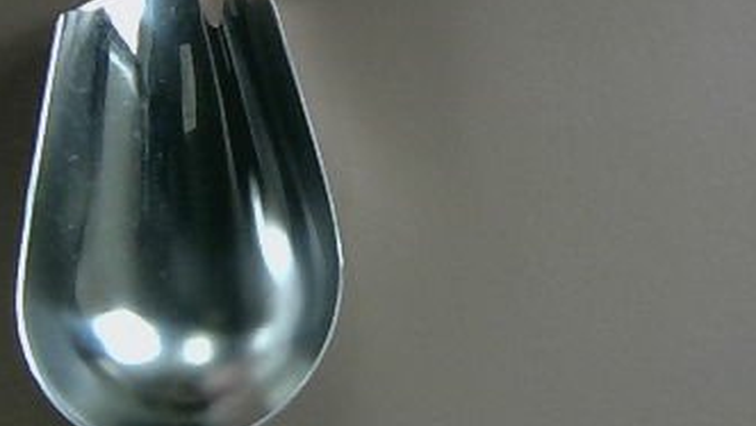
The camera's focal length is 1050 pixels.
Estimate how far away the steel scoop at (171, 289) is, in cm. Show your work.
Actual size ≈ 9.7 cm
Edges: (16, 276), (339, 304)
Size in the image = sqrt((339 - 16)^2 + (304 - 276)^2) = 324 px
Distance = focal length * actual size / size in the image = 1050 * 9.7 / 324 = 31.4 cm
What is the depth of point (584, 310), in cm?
35.6
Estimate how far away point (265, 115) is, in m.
0.334
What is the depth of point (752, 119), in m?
0.359
